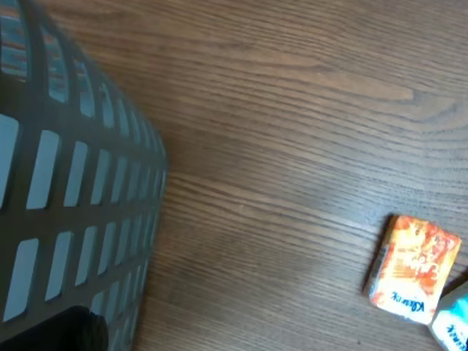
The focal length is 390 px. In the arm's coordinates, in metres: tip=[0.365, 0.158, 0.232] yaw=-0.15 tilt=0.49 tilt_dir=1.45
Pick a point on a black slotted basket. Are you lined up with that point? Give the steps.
Black slotted basket: at (55, 264)
Where the gripper would land: (286, 243)
Error right in the picture ≈ -0.086 m
Error up in the picture ≈ 0.007 m (measured parallel to the ground, though from here the point appears below the landing spot)
Picture right, in the arm's axes = (cos(yaw), sin(yaw)) = (cos(-0.15), sin(-0.15)) = (0.989, -0.149)
Picture up, in the arm's axes = (-sin(yaw), cos(yaw)) = (0.149, 0.989)
Move = error right * picture right + error up * picture up = -0.086 * (0.989, -0.149) + 0.007 * (0.149, 0.989) = (-0.084, 0.020) m
New position = tip + move = (0.365, 0.158) + (-0.084, 0.020) = (0.281, 0.178) m
Distance to move = sqrt((-0.084)^2 + 0.020^2) = 0.086 m
Lined up (within 0.02 m)? 0.086 >= 0.02, so no
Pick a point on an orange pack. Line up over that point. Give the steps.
Orange pack: at (413, 264)
Where the gripper would land: (286, 243)
Error right in the picture ≈ 0.101 m
Error up in the picture ≈ -0.013 m
Picture right, in the arm's axes = (cos(yaw), sin(yaw)) = (cos(-0.15), sin(-0.15)) = (0.989, -0.149)
Picture up, in the arm's axes = (-sin(yaw), cos(yaw)) = (0.149, 0.989)
Move = error right * picture right + error up * picture up = 0.101 * (0.989, -0.149) + (-0.013) * (0.149, 0.989) = (0.098, -0.028) m
New position = tip + move = (0.365, 0.158) + (0.098, -0.028) = (0.463, 0.130) m
Distance to move = sqrt(0.098^2 + (-0.028)^2) = 0.102 m
Lined up before moving (within 0.02 m)? 0.102 >= 0.02, so no
